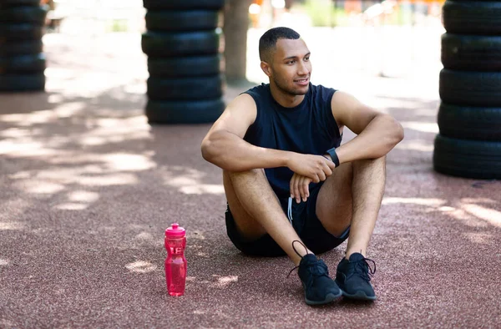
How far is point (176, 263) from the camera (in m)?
3.908
